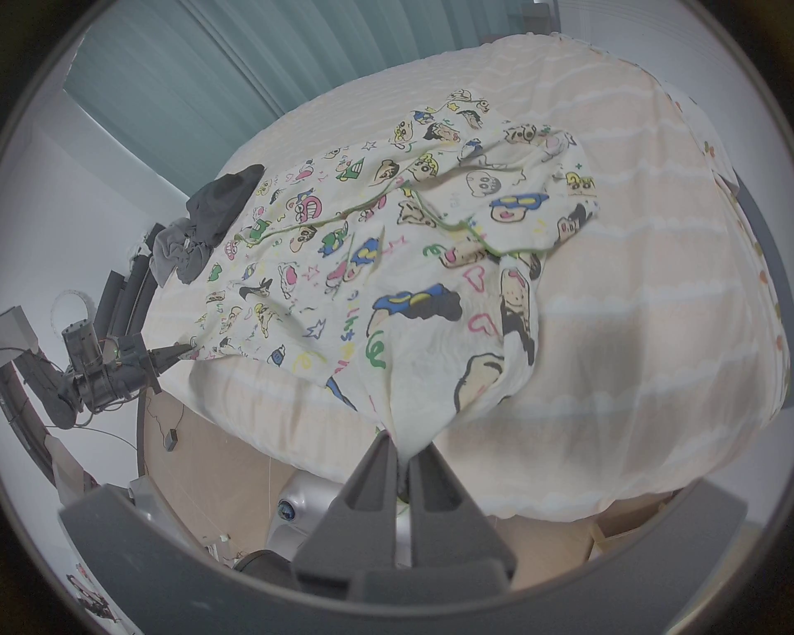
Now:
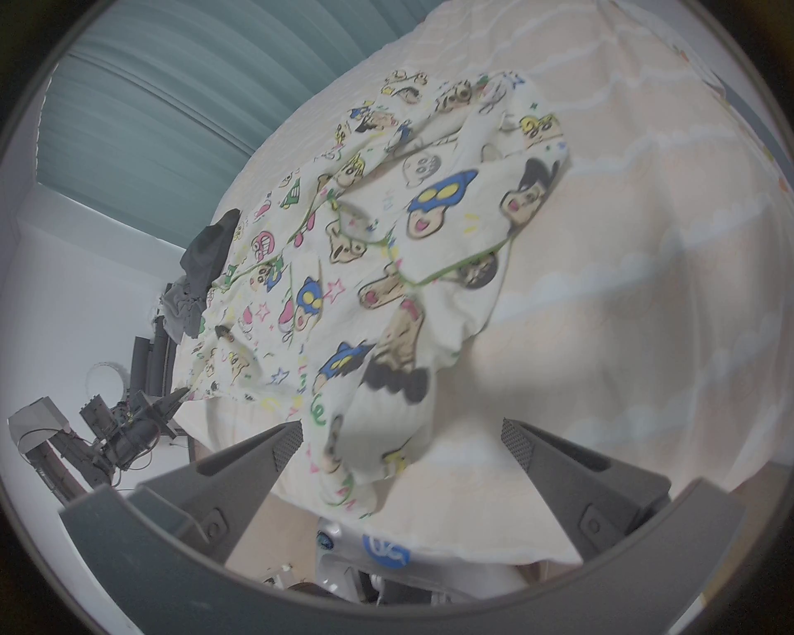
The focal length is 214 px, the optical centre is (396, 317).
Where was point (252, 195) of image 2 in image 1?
[280, 155]
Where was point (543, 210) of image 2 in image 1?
[569, 243]
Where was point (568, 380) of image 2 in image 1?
[575, 355]
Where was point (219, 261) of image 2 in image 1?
[234, 210]
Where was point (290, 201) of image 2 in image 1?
[349, 175]
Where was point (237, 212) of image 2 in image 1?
[261, 168]
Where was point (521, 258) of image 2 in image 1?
[554, 272]
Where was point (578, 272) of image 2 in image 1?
[588, 290]
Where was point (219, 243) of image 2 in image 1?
[238, 193]
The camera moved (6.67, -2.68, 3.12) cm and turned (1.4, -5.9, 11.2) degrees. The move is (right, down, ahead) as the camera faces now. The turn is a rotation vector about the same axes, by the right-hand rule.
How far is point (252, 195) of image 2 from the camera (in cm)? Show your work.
Same point in image 1: (280, 155)
Lens distortion: too large to triangulate
Estimated depth ≈ 52.8 cm
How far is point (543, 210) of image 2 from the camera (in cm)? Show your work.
Same point in image 1: (569, 243)
Lens distortion: too large to triangulate
Estimated depth ≈ 10.6 cm
